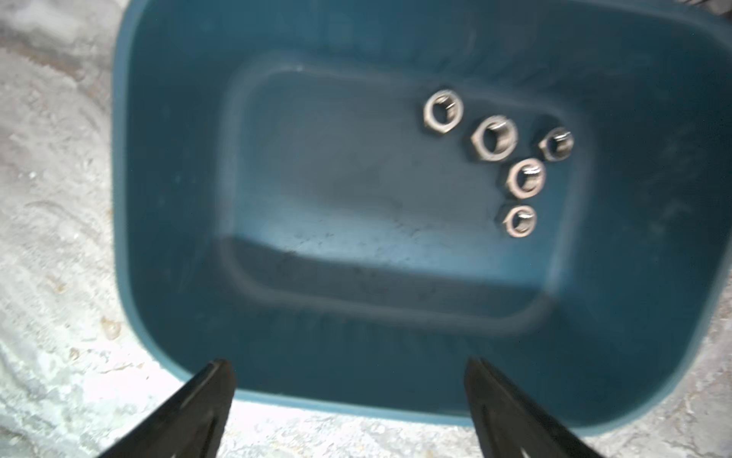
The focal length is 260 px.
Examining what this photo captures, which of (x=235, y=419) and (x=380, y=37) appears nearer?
(x=380, y=37)

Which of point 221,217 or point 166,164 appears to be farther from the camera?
point 221,217

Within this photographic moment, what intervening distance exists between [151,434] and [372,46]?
168mm

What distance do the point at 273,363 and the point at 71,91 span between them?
18.8 centimetres

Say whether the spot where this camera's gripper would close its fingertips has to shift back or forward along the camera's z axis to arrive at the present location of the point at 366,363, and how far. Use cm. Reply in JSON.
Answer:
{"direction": "forward", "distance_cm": 3.2}

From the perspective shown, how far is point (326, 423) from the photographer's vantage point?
0.19m

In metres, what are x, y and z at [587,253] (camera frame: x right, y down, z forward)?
(0.143, 0.016, 0.155)

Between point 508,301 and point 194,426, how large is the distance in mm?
178

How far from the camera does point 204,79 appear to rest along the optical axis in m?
0.13

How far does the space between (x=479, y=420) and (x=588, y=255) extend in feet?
0.42

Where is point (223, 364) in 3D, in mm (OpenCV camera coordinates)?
(-45, 45, 90)

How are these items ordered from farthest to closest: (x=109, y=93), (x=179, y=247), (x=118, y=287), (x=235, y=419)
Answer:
(x=235, y=419) > (x=109, y=93) > (x=179, y=247) > (x=118, y=287)

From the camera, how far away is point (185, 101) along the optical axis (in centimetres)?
12.0

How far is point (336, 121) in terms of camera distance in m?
0.15

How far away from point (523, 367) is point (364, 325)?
9.1cm

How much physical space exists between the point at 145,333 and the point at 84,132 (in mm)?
132

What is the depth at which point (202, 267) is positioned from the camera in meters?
0.14

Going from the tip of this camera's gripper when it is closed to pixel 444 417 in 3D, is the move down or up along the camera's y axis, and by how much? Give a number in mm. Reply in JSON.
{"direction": "down", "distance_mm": 25}

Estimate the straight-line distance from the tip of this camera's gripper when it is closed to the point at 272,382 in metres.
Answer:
0.04

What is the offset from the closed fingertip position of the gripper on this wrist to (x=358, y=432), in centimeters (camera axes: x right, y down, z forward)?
(0.5, 9.1, 9.4)

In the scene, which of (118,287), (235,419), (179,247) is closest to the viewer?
(118,287)

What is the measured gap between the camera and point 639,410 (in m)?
0.11

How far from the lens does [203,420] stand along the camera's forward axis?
0.257 feet

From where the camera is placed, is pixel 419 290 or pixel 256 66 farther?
pixel 419 290

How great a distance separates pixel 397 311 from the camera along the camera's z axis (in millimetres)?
168

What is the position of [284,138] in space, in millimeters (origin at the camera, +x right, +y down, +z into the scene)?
(-40, -48, 153)

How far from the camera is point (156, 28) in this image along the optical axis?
0.09 metres
